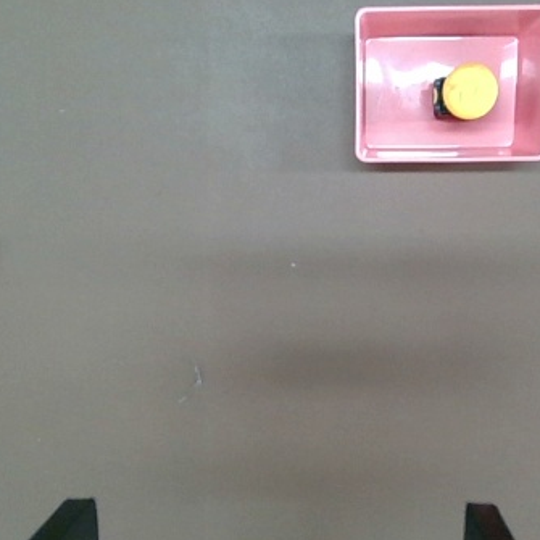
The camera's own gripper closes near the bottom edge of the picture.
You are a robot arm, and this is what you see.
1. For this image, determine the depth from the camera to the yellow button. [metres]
0.440 meters
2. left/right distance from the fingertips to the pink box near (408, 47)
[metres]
Right by 0.080 meters
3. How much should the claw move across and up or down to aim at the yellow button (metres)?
Right by 0.114 meters, up by 0.170 meters
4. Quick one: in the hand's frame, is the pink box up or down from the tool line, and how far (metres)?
Up by 0.219 meters
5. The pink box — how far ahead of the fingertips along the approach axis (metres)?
0.375 meters
